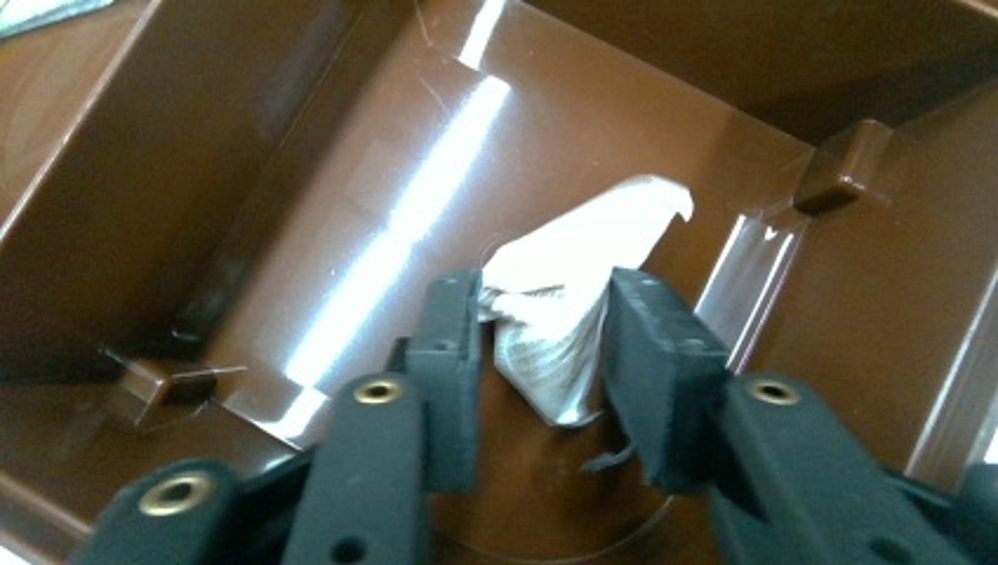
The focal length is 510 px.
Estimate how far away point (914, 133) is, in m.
0.098
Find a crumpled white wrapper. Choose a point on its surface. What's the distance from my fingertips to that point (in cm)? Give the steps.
Where the fingertips would meet: pixel (542, 316), depth ≈ 11.4 cm
Crumpled white wrapper: pixel (577, 293), depth ≈ 9.9 cm
Forward = object depth - fingertip depth = 9.9 - 11.4 = -1.5 cm
Right of the fingertips ≈ 0.6 cm
Down from the fingertips ≈ -0.5 cm
Total distance = sqrt(forward^2 + right^2 + down^2) = sqrt((-1.5)^2 + 0.6^2 + (-0.5)^2) = 1.7 cm
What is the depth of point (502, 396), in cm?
11.7
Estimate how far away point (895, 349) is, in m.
0.077
